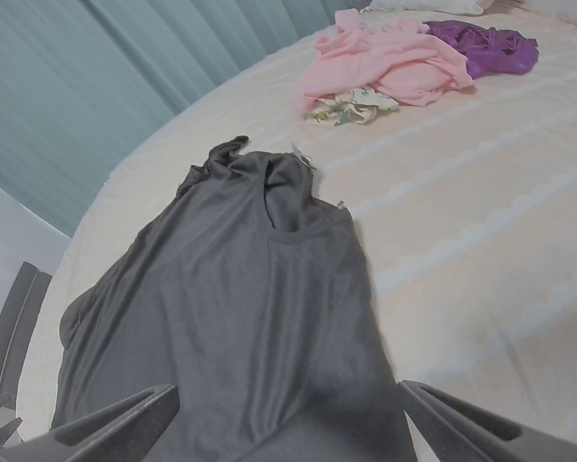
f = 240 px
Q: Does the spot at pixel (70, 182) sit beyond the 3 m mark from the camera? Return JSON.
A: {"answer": false}
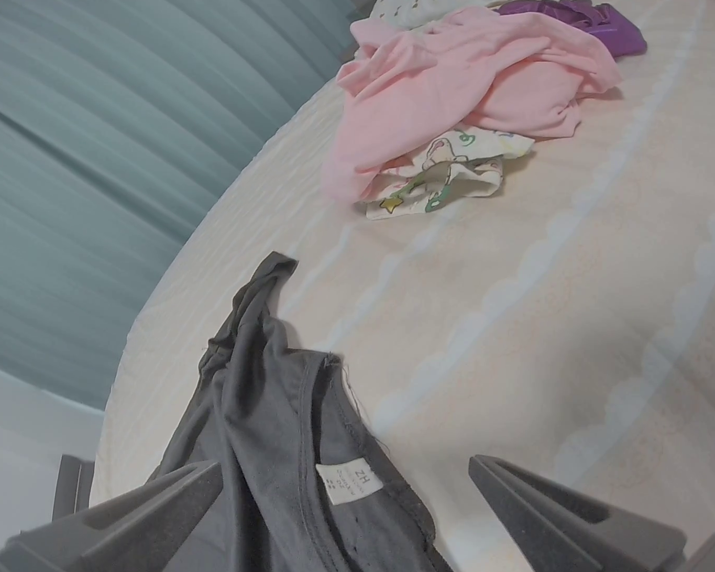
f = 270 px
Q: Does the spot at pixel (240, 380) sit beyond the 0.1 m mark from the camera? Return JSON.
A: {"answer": true}
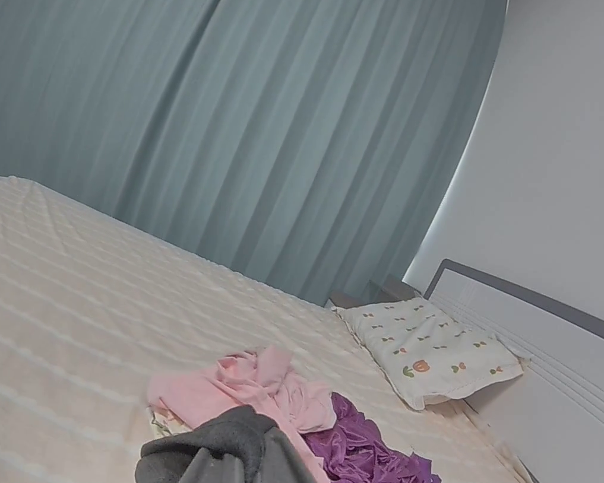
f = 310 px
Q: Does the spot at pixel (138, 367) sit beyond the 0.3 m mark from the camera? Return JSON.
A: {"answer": true}
